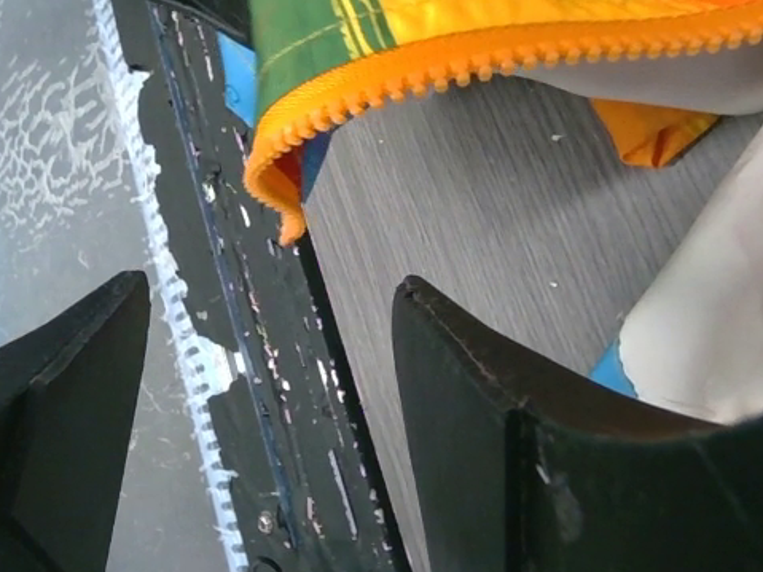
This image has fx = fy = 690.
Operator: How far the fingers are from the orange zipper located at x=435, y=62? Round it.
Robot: about 6 cm
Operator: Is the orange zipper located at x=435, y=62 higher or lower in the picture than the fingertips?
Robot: higher
